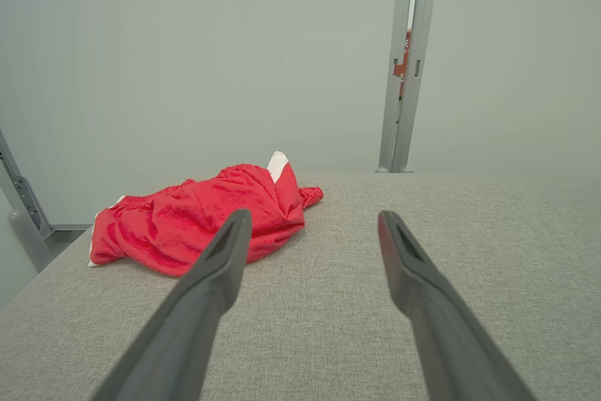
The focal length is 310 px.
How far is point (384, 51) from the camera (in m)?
0.67
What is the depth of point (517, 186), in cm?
42.0
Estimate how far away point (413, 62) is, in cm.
68.2
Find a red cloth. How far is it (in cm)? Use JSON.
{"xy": [157, 228], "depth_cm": 29.9}
